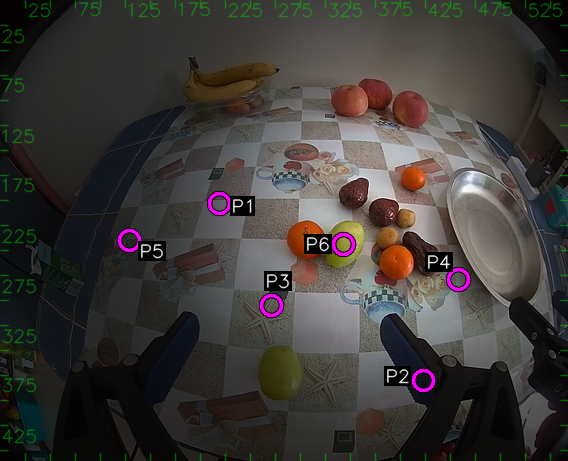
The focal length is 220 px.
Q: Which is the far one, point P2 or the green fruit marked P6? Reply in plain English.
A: Comparing point P2 with the green fruit marked P6, the object at greater depth is the green fruit marked P6.
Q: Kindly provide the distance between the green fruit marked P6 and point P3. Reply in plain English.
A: Point P3 lies at a distance from the green fruit marked P6 of about 9.4 centimeters.
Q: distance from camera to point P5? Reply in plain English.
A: Judging by eye, point P5 is 26.8 centimeters from the camera.
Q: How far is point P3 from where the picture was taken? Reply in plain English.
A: The range from the camera to point P3 is 21.5 centimeters.
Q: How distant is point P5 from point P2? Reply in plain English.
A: distance from point P2 to point P5 is roughly 36.5 centimeters
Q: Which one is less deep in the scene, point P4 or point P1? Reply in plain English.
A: Looking at point P4 and point P1, what sits nearer the lens is point P4.
